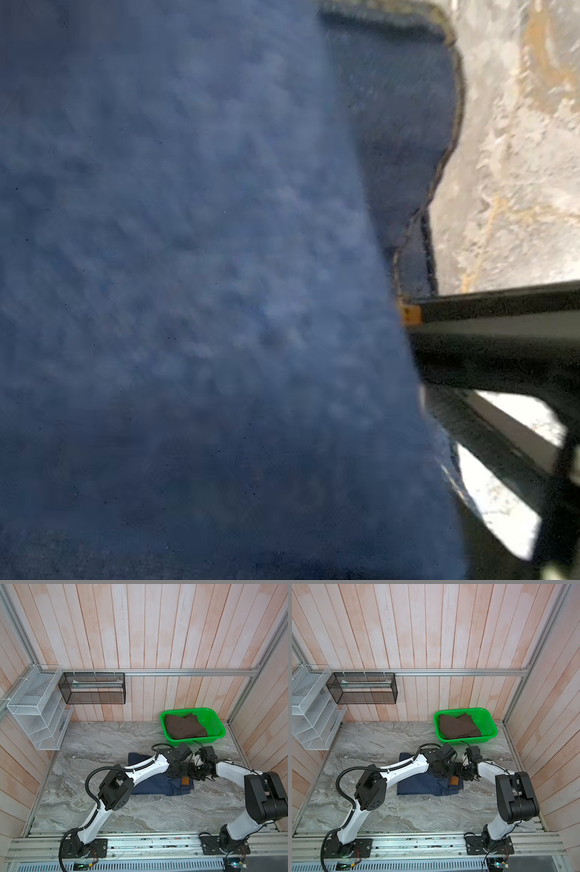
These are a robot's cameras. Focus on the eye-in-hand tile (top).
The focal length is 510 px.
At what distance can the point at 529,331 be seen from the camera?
3.07 inches

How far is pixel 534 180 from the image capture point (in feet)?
0.564

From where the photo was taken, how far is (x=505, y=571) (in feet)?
0.281

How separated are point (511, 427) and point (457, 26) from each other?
0.360ft

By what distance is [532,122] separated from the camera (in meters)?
0.168

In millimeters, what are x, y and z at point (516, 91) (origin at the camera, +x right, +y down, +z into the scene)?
(73, -59, 164)

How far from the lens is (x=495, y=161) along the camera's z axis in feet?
0.542

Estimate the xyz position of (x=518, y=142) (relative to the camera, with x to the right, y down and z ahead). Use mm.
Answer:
(76, -45, 167)

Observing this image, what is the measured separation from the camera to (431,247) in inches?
6.28

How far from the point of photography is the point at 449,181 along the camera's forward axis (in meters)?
0.160

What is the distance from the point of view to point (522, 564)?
0.085 m

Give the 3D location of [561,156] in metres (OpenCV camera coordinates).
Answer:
(0.094, -0.042, 0.174)

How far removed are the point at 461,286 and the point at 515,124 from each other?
0.172ft

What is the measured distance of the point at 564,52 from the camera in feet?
0.554
